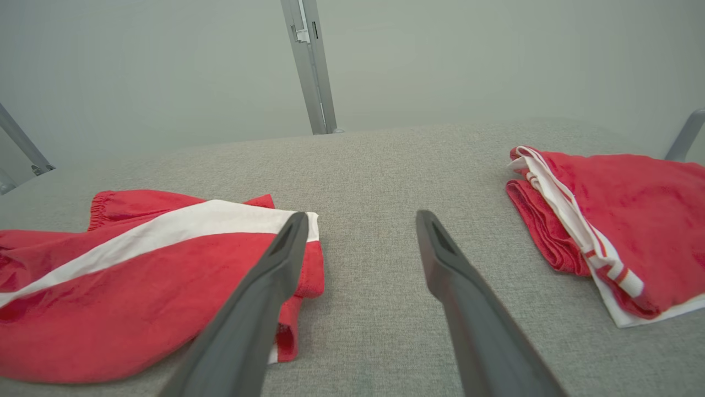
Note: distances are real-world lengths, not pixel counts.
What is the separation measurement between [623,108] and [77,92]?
1367 mm

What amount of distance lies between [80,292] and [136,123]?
28.98 inches

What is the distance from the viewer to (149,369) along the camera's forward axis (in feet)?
0.569

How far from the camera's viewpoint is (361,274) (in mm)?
212

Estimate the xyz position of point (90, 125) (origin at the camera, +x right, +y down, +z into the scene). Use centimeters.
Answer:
(-76.3, -21.1, 76.0)

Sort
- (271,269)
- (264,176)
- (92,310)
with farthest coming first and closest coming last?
(264,176) > (92,310) > (271,269)

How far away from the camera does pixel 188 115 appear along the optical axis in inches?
28.15

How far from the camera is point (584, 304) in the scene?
17.5cm

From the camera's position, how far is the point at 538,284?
0.189 m

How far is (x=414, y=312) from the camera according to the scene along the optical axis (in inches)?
7.29

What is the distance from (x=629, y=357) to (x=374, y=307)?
156mm

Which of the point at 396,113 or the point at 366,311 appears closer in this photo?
the point at 366,311

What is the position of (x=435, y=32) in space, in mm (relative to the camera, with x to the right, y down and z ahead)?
(178, -344, 553)

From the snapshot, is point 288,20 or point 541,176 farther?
point 288,20

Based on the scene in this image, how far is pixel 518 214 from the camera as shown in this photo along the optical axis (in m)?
0.241

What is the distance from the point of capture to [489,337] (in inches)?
2.42

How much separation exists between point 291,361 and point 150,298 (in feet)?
0.354

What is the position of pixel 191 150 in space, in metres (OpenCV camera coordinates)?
(-0.265, -0.078, 0.445)

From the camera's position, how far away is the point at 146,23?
0.579 meters

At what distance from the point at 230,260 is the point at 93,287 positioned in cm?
10.5

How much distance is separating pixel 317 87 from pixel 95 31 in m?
0.535

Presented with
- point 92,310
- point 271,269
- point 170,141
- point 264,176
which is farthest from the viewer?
point 170,141
